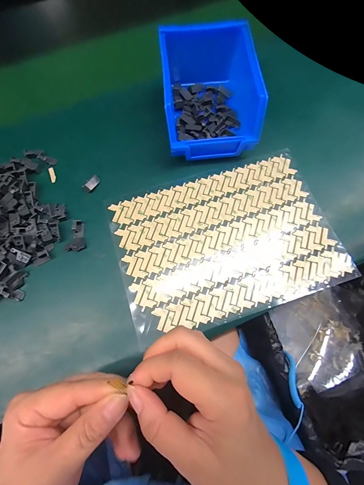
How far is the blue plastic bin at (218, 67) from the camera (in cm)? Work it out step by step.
Edges: (213, 22), (213, 158)
Real size ≈ 16.8 cm
Apparent size = 158 - 22 = 136 px
Focal length ≈ 240 px
Depth = focal length · real size / apparent size = 240 · 16.8 / 136 = 29.6 cm
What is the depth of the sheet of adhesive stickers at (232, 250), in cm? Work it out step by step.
Edges: (127, 303), (339, 238)
Real size ≈ 25.9 cm
Apparent size = √((339 - 127)² + (303 - 238)²) = 222 px
Depth = focal length · real size / apparent size = 240 · 25.9 / 222 = 28.0 cm
